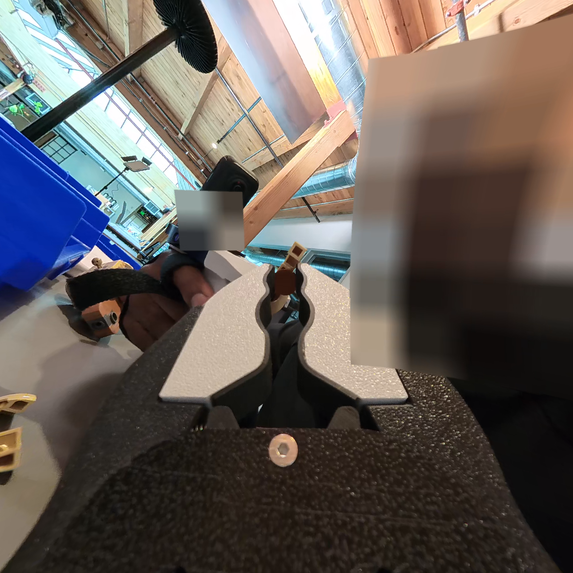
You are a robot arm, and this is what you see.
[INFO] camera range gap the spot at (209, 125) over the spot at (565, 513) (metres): 4.57
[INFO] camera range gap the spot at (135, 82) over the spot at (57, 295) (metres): 4.63
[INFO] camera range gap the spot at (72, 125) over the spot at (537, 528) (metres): 4.60
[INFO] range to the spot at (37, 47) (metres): 4.19
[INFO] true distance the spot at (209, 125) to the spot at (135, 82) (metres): 1.87
